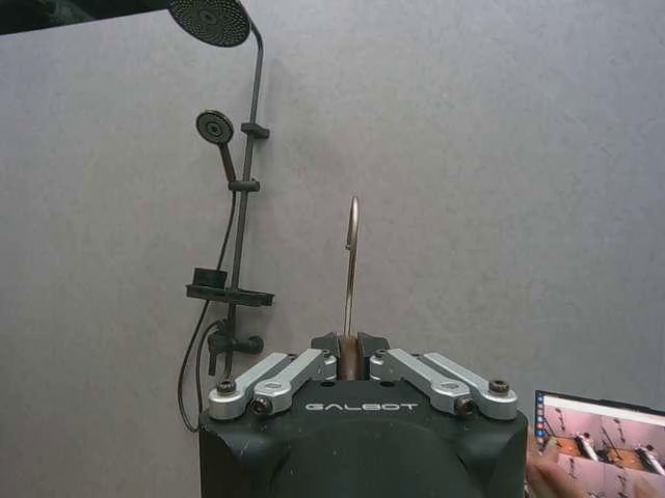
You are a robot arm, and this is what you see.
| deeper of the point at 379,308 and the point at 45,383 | The point at 45,383. |
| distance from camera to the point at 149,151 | 1.59 m. |
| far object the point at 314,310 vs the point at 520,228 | The point at 314,310. |
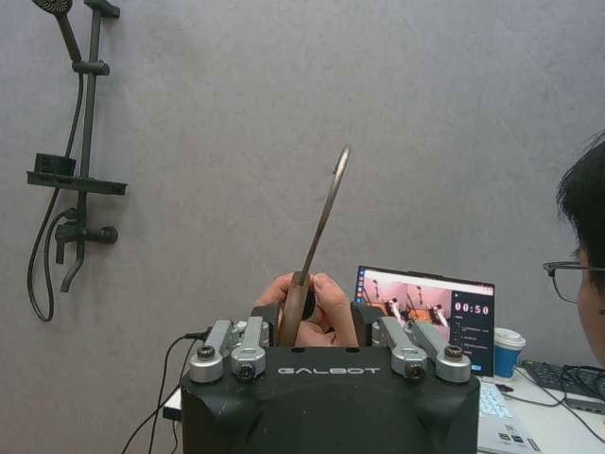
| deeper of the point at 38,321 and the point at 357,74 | The point at 38,321. |
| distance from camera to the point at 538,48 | 1.03 m. |
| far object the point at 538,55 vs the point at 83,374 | The point at 83,374. |
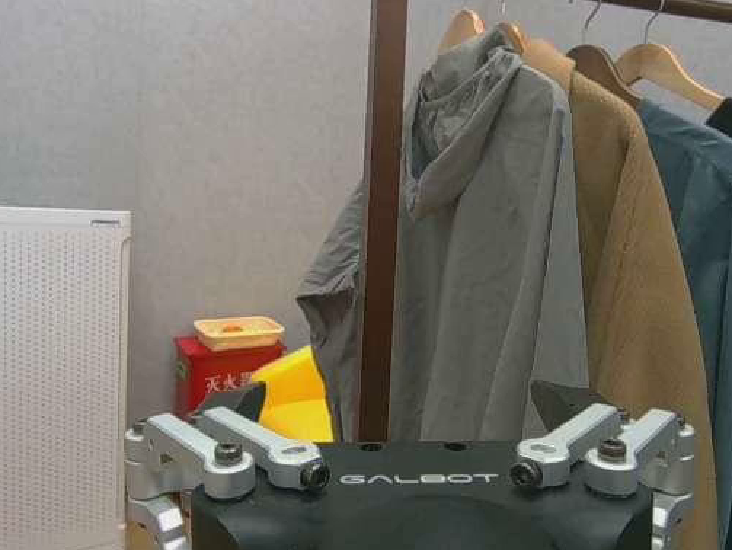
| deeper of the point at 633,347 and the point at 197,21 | The point at 197,21. |
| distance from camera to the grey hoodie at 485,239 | 0.60 m. |
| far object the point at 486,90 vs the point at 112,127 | The point at 112,127. |
